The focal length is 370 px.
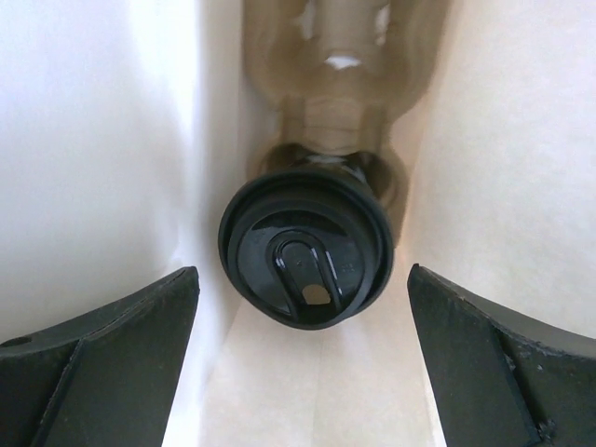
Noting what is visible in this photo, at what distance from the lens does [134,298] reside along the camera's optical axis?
0.105 m

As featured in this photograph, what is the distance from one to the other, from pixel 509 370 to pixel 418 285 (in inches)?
2.44

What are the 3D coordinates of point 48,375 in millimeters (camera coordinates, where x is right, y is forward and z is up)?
(-45, 64, -26)

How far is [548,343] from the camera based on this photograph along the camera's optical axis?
7.1 cm

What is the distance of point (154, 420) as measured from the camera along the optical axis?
0.107m

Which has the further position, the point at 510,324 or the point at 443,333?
the point at 443,333

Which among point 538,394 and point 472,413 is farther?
point 472,413

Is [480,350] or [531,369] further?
[480,350]

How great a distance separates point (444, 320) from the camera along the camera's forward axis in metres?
0.111

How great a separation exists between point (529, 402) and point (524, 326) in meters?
0.020

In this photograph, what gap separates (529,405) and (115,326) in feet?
0.296

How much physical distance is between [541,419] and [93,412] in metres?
0.089

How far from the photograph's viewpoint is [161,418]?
112 mm

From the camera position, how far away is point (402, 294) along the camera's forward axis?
0.691 ft

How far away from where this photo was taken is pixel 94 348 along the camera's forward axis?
7.7 centimetres

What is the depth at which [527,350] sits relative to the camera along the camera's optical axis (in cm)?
7.0

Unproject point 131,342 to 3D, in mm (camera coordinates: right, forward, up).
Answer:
(-45, 93, -29)
